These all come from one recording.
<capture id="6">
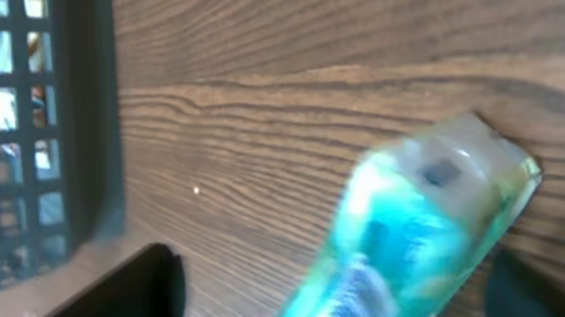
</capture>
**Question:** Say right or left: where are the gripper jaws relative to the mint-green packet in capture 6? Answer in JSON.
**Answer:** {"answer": "left"}

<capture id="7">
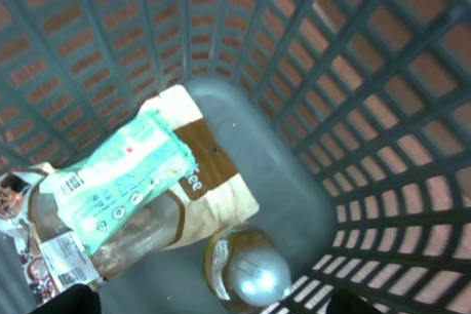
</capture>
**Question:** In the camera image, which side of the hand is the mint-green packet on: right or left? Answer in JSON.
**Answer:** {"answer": "left"}

